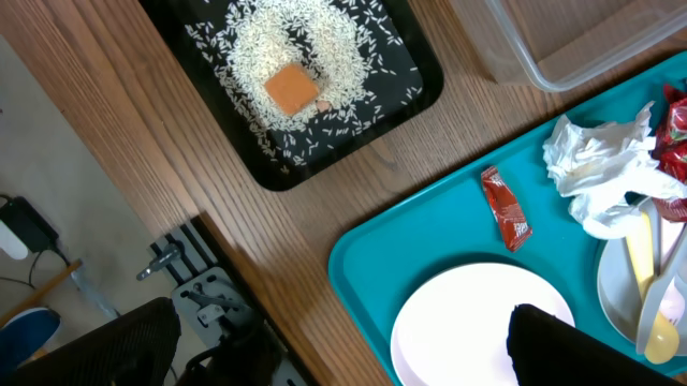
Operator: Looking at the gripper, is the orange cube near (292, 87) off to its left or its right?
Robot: left
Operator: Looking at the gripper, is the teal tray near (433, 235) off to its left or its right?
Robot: right
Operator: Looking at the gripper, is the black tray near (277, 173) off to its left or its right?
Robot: left
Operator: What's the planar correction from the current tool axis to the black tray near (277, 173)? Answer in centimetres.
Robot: left by 6.7 / down by 6.4
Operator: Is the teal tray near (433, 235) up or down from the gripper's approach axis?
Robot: down
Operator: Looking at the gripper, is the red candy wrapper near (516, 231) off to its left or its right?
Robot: right
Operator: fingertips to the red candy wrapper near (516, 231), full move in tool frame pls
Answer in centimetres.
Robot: right by 16.5 / down by 10.6 / forward by 21.2
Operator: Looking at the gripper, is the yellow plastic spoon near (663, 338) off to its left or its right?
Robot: right
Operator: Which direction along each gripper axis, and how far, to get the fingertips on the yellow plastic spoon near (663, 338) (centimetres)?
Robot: right by 31.3 / down by 20.4 / forward by 17.2
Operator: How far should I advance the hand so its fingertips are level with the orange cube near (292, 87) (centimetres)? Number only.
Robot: 24.5
